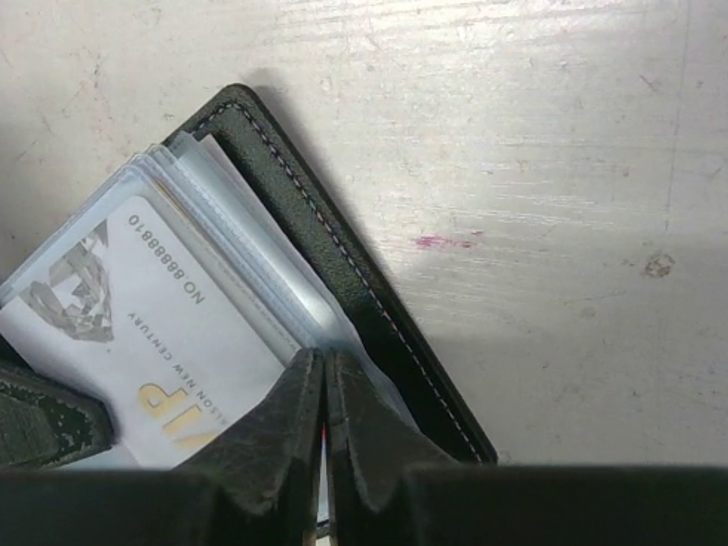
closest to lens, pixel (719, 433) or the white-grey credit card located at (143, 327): pixel (719, 433)
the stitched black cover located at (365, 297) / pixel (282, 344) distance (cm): 2
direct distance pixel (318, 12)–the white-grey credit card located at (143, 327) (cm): 8
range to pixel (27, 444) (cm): 15
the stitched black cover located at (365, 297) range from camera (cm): 14
